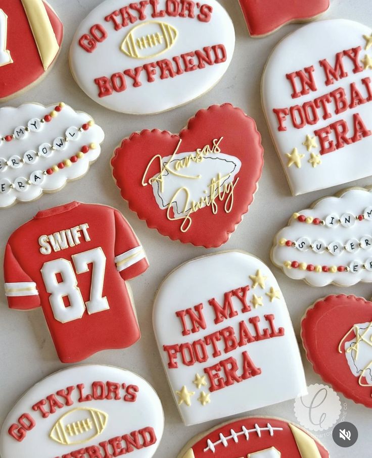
1. width of the red jersey cookie located at [77, 276] (cm)? Answer in JSON.
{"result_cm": 8.7}
2. Would the heart-shaped cookie located at [193, 174] make it through a 19 centimetres-wide passage? Answer in JSON.
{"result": true}
3. Compute the depth of the white football lacing in camera coordinates. In cm, please. Answer in JSON.
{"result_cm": 43.4}
4. Is the decorated sugar cookie located at [226, 338] more than 14 centimetres in width? Answer in JSON.
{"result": false}
5. how big is the white football lacing lengthwise
In cm, please. Answer in JSON.
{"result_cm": 4.8}
6. Range to the decorated sugar cookie located at [226, 338] (cm)? Answer in JSON.
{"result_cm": 43.0}
